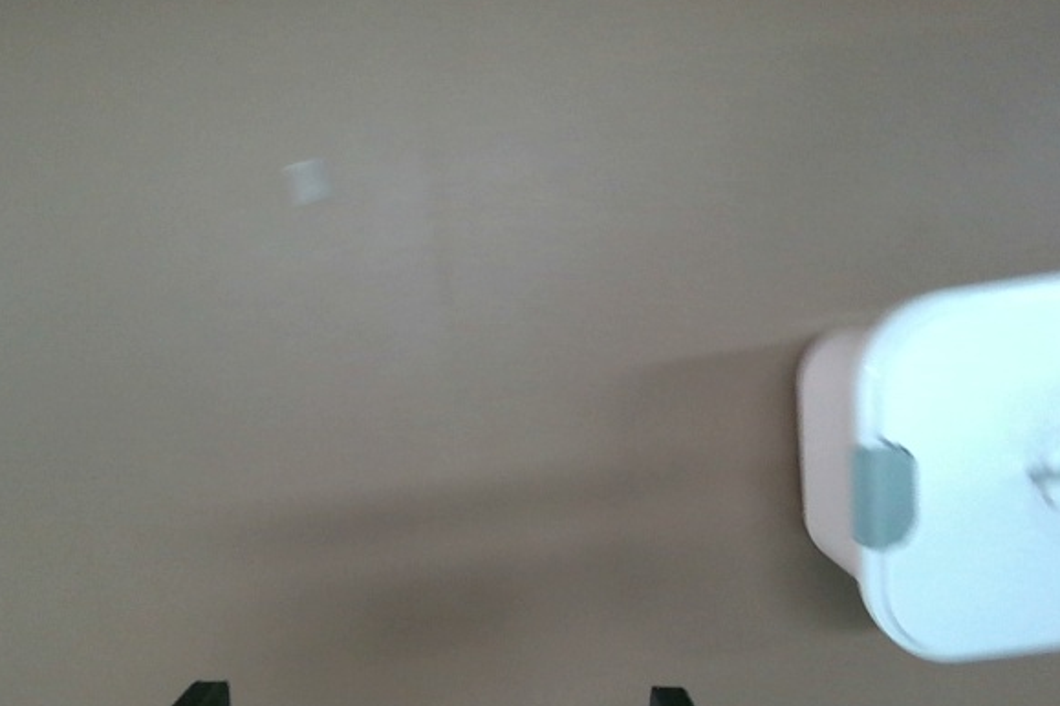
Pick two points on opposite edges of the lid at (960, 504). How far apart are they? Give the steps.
Physical size ≈ 23.7 cm
Edges: (960, 289), (960, 659)
Size in the image = 659 - 289 = 370 px
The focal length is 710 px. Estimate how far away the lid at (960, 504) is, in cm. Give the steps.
Distance from the camera = focal length · physical size / size in the image = 710 · 23.7 / 370 = 45.5 cm
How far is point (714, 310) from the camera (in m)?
0.528
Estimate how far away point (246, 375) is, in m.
0.518
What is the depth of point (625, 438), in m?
0.543
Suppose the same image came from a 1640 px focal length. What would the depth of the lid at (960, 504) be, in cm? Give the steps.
Distance from the camera = focal length · physical size / size in the image = 1640 · 23.7 / 370 = 105.0 cm
